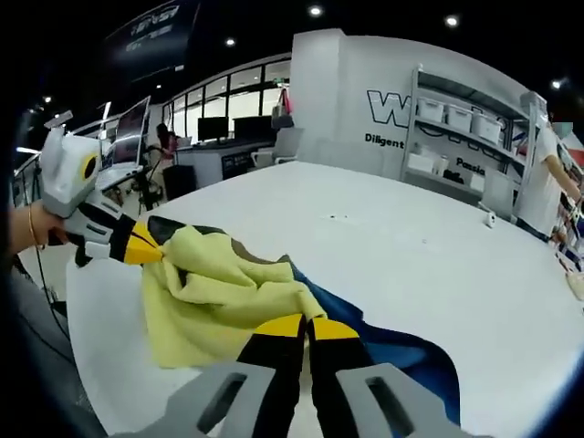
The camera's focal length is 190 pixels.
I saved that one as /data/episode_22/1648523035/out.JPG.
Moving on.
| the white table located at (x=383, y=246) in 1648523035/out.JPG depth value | 356 millimeters |
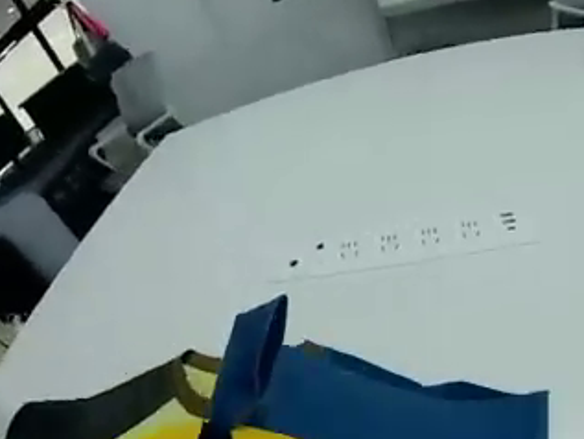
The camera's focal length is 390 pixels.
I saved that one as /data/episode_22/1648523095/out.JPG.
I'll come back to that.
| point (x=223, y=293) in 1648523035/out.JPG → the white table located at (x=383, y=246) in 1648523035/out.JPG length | 304 millimeters |
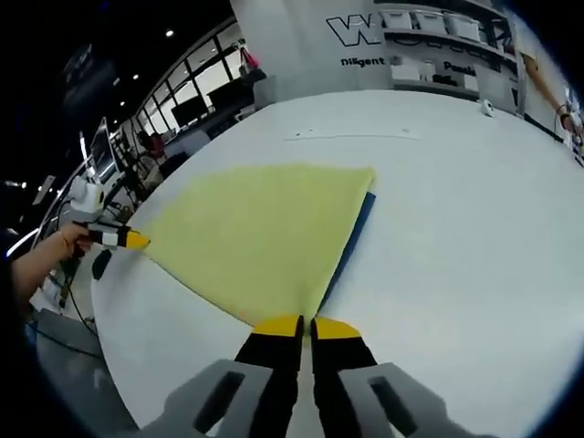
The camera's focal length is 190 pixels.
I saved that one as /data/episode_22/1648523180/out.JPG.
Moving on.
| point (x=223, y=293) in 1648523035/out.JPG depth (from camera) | 166 millimeters |
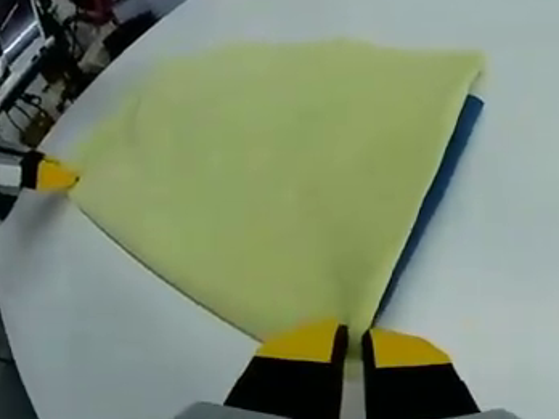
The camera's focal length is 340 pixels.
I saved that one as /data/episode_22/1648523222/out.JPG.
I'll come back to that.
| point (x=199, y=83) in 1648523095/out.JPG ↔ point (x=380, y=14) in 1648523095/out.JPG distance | 1291 millimeters |
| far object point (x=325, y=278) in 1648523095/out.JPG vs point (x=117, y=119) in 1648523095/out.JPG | point (x=117, y=119) in 1648523095/out.JPG |
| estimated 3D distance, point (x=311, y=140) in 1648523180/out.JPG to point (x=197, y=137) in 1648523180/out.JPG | 2075 millimeters |
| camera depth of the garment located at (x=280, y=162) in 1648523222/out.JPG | 194 millimeters |
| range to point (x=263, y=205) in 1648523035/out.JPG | 501 millimeters |
